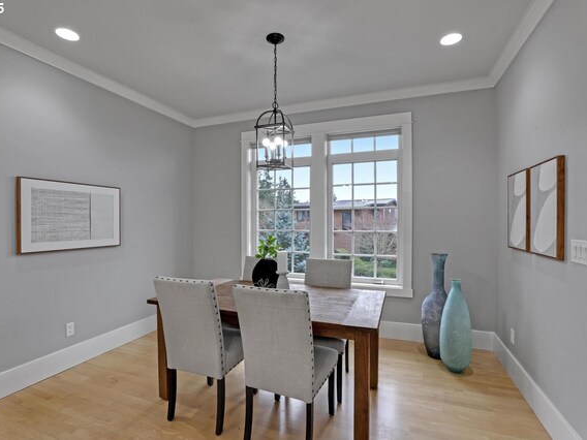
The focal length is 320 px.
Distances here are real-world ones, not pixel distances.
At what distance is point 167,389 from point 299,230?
2.26 metres

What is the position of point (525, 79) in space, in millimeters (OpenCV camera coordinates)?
(1742, -1060, 2471)

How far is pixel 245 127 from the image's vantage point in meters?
4.25

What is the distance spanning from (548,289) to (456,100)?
2.09 meters

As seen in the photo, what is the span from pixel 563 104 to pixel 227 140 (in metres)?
3.48

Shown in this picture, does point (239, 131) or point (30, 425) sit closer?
point (30, 425)

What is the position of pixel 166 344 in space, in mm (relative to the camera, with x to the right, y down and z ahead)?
(-840, 825, 2130)

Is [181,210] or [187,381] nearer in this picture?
[187,381]

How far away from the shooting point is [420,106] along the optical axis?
3.49 metres

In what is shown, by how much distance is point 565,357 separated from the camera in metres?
1.86

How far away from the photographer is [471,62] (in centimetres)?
293

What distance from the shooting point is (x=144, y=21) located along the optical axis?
2.29 meters

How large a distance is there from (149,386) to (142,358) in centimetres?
60

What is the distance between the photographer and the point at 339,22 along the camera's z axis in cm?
232

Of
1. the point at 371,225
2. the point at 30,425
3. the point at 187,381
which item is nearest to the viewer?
the point at 30,425

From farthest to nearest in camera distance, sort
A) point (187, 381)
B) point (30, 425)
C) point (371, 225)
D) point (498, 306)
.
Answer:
point (371, 225)
point (498, 306)
point (187, 381)
point (30, 425)

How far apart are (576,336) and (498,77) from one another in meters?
2.38

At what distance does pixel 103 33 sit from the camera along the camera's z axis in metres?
2.43

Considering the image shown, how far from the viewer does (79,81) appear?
2.98 m

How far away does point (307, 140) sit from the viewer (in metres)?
4.01

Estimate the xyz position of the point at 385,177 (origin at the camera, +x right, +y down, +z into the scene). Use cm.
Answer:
(104, -49, 369)

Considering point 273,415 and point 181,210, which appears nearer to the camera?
point 273,415

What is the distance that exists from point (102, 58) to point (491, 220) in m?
3.94
